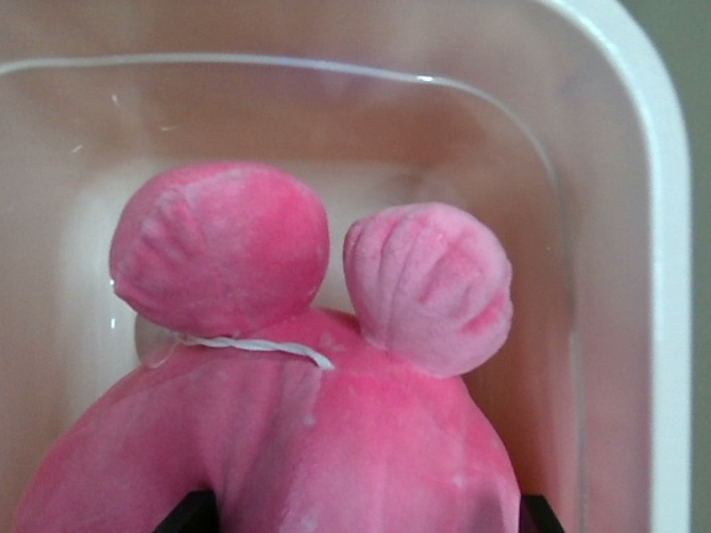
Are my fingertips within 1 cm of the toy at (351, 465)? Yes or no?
No.
